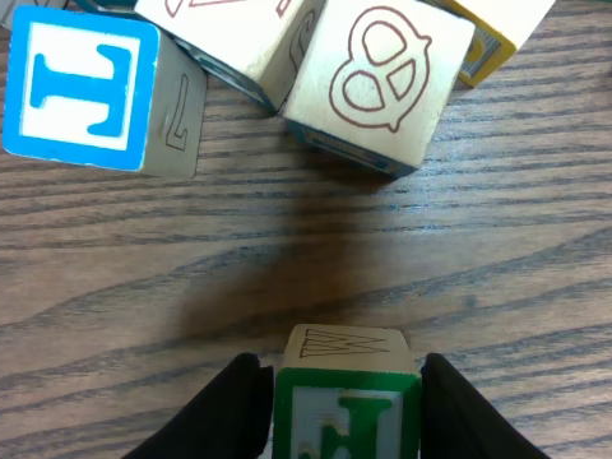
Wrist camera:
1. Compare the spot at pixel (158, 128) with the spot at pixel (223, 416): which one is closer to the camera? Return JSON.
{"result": "spot at pixel (223, 416)"}
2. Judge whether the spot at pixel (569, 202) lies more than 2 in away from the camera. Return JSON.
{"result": true}
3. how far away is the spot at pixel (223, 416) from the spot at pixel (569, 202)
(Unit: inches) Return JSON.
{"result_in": 3.9}
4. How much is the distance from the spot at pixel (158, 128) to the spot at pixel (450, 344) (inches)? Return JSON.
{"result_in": 3.6}
